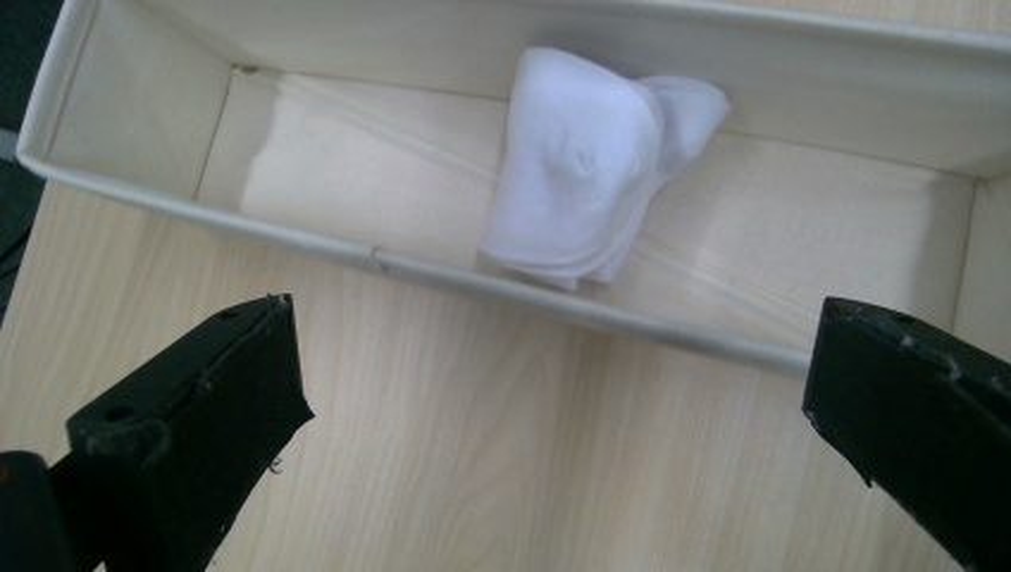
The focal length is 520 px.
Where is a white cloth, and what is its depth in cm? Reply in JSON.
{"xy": [609, 132], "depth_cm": 19.0}
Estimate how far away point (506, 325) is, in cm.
27.2
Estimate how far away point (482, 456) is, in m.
0.27
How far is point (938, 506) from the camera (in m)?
0.07
